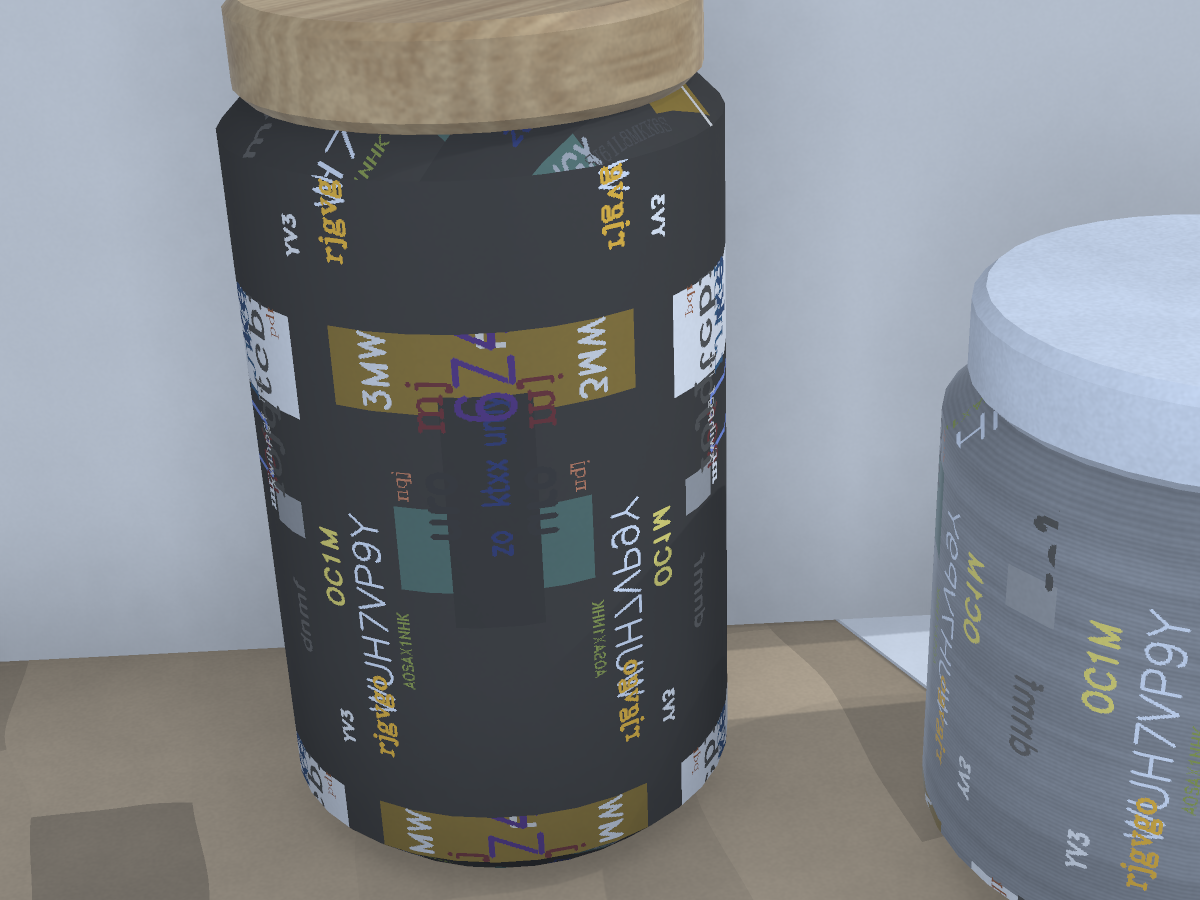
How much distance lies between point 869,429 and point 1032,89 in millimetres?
71

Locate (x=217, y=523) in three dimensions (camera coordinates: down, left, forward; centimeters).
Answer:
(1.4, 7.5, 33.5)

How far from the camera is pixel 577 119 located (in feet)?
0.762

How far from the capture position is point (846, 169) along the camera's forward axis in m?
0.309

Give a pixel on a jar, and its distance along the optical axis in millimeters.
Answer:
(488, 407), 241 millimeters

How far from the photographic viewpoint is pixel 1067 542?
231mm

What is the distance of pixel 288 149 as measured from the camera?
0.236 meters

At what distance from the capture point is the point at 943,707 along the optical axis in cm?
26.9

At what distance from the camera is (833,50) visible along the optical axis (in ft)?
0.985

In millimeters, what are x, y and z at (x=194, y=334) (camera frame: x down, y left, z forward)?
(-22, 76, 318)

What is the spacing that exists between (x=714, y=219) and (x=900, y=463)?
0.098 metres

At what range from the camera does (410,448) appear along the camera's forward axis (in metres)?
0.245

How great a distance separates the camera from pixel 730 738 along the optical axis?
31.4 centimetres

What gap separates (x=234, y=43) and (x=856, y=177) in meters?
0.121

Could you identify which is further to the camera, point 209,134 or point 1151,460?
point 209,134

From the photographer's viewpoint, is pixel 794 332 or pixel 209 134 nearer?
pixel 209 134

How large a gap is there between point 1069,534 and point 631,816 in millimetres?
90

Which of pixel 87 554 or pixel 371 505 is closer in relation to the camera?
pixel 371 505
